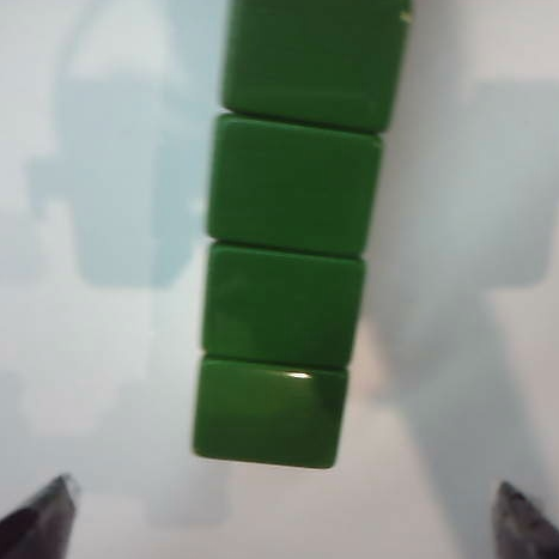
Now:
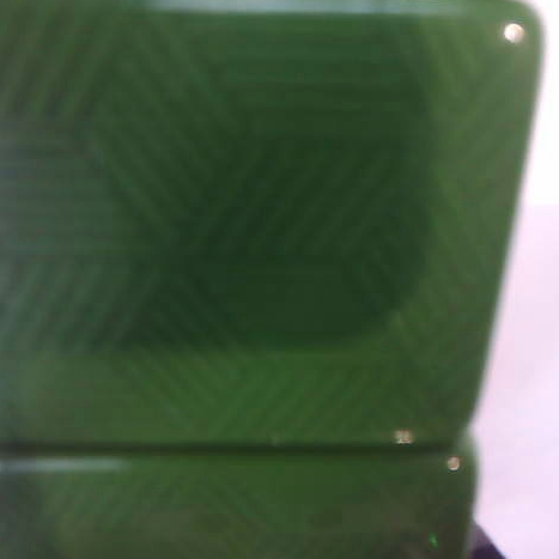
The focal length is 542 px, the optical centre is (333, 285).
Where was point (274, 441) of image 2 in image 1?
[305, 248]
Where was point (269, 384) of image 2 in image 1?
[306, 229]
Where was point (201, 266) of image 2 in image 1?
[293, 189]
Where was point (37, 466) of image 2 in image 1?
[234, 248]
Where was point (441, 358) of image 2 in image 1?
[356, 226]
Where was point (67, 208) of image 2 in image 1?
[262, 170]
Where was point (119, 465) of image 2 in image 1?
[258, 250]
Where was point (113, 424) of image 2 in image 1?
[259, 236]
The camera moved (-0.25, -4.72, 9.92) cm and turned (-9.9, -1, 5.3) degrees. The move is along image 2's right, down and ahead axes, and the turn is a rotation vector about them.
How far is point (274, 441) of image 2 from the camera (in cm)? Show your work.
In image 1: (305, 248)
Lens distortion: small
With the camera's turn undone = (305, 248) rotated by (9.9, 1, -5.3) degrees = (306, 154)
Disparity in y = 154 − 441 = -287 px
Pixels from centre = 154 − 285 = -131 px
Depth = (focal length × move down − pixels from centre × move ahead) ÷ disparity = (542 × (-4.72) − (-131) × 9.92) ÷ (-287) = (-2558.24 − (-1299.52)) ÷ (-287) = -1258.72 ÷ (-287) = 4.4 cm
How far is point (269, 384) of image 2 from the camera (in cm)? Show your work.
In image 1: (306, 229)
Lens distortion: small
With the camera's turn undone = (306, 229) rotated by (9.9, 1, -5.3) degrees = (305, 134)
Disparity in y = 134 − 384 = -250 px
Pixels from centre = 134 − 285 = -151 px
Depth = (focal length × move down − pixels from centre × move ahead) ÷ disparity = (542 × (-4.72) − (-151) × 9.92) ÷ (-250) = (-2558.24 − (-1497.92)) ÷ (-250) = -1060.32 ÷ (-250) = 4.2 cm
